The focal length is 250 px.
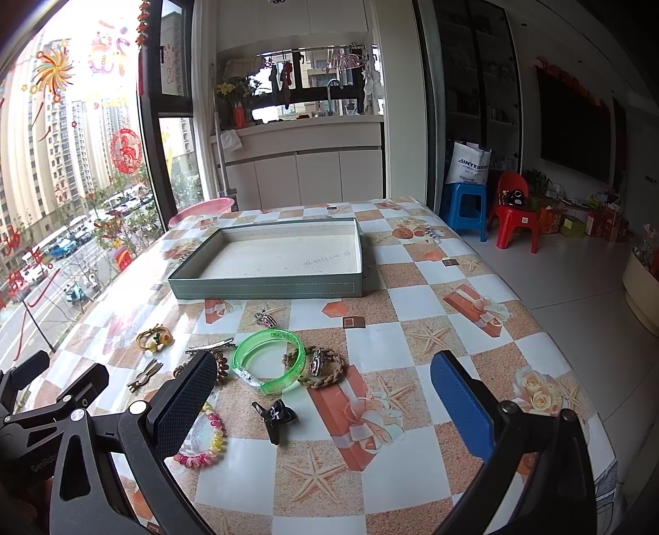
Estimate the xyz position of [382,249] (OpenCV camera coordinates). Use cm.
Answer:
(10.5, -5.5, 43.3)

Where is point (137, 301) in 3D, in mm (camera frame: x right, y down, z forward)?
(-316, 35, 347)

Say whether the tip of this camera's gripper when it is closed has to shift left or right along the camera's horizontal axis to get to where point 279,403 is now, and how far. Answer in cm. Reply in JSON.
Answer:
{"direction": "left", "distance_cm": 3.6}

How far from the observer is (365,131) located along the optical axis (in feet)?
4.676

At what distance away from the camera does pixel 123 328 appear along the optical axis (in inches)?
11.56

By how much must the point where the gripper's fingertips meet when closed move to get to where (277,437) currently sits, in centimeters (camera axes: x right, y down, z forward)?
(-3.6, 8.5, 3.8)

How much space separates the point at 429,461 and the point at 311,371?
0.133 meters

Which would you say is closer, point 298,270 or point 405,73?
point 298,270

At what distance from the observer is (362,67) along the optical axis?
1.436 m

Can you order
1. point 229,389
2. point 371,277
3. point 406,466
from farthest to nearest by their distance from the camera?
point 371,277 > point 229,389 > point 406,466

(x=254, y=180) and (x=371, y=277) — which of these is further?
(x=254, y=180)

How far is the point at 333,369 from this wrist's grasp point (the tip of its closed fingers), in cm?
11.6

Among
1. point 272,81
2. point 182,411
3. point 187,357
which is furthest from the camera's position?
point 272,81

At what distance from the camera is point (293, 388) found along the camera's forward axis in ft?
0.716

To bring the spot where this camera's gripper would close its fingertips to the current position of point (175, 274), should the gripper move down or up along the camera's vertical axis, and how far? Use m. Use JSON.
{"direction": "up", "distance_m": 0.047}

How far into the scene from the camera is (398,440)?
0.163m

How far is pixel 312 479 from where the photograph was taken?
14.4 cm

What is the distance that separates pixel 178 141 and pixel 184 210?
501 millimetres

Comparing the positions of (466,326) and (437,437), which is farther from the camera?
(466,326)

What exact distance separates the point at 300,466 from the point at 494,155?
239.4cm

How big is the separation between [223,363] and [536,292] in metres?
1.632

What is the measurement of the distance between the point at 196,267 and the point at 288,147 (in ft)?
4.516

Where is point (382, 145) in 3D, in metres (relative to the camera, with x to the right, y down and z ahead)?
(0.399, -0.903, 1.482)

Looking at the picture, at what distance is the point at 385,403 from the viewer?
7.70 inches

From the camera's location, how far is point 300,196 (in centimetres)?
169.9

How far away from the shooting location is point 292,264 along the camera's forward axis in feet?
1.332

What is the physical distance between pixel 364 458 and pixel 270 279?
0.769 ft
